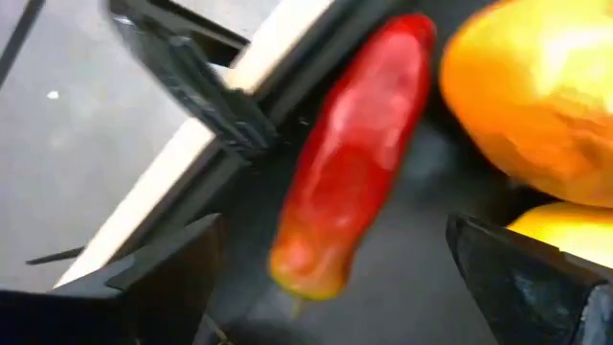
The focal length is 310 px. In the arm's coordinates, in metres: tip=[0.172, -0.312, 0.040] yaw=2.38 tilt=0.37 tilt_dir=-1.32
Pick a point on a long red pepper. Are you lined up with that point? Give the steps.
Long red pepper: pixel (354, 152)
Spot straight below the gripper: (352, 212)
Error right in the image ≈ 0.000 m
Error up in the image ≈ 0.023 m
Image right, in the arm's axes = (cos(yaw), sin(yaw)) = (cos(2.38), sin(2.38)) = (-0.724, 0.690)
Image up, in the arm's axes = (-sin(yaw), cos(yaw)) = (-0.690, -0.724)
Move = error right × image right + error up × image up = 0.000 × (-0.724, 0.690) + 0.023 × (-0.690, -0.724) = (-0.016, -0.017) m
Goal = tip + move = (0.172, -0.312) + (-0.016, -0.017) = (0.156, -0.329) m
Length of the move = √((-0.016)² + (-0.017)²) = 0.023 m
Lined up (within 0.02 m)? 0.023 ≥ 0.02, so no
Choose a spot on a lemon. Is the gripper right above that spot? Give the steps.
Lemon: pixel (565, 230)
Spot straight below the gripper: (352, 212)
Error right in the image ≈ 0.071 m
Error up in the image ≈ 0.001 m
Image right, in the arm's axes = (cos(yaw), sin(yaw)) = (cos(2.38), sin(2.38)) = (-0.724, 0.690)
Image up, in the arm's axes = (-sin(yaw), cos(yaw)) = (-0.690, -0.724)
Move = error right × image right + error up × image up = 0.071 × (-0.724, 0.690) + 0.001 × (-0.690, -0.724) = (-0.052, 0.048) m
Goal = tip + move = (0.172, -0.312) + (-0.052, 0.048) = (0.120, -0.264) m
Length of the move = √((-0.052)² + 0.048²) = 0.071 m
Lined up (within 0.02 m)? 0.071 ≥ 0.02, so no
